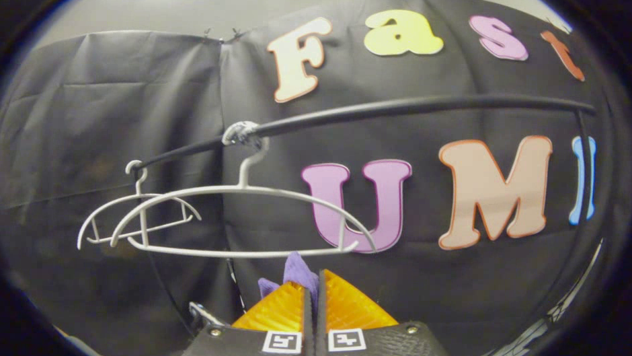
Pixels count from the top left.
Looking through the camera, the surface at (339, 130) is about 570 millimeters away.
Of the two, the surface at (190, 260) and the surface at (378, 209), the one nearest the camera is the surface at (378, 209).
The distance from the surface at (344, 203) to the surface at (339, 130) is 226 millimeters.
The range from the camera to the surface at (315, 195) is 604 millimeters.
